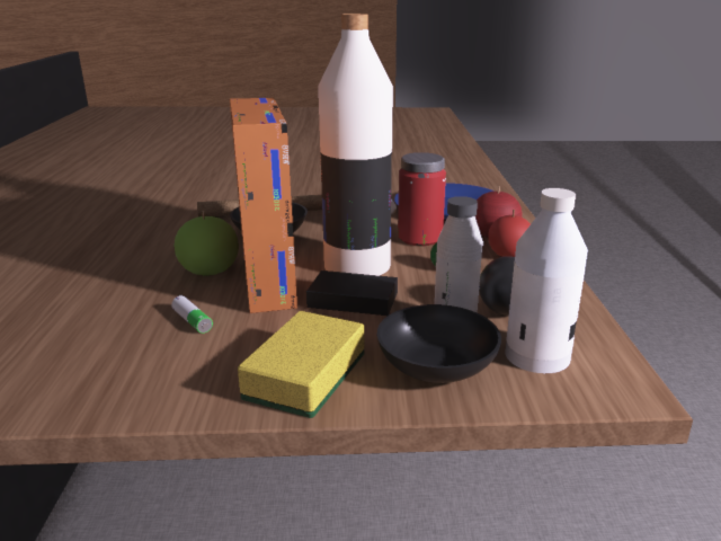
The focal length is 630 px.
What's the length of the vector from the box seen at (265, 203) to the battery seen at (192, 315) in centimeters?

14.4cm

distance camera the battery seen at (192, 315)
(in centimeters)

68.8cm

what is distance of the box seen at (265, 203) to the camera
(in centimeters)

67.3cm

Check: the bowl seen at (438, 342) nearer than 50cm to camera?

no

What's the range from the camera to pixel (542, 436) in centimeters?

54.5cm

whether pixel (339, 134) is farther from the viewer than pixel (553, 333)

yes

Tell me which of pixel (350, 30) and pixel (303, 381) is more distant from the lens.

pixel (350, 30)

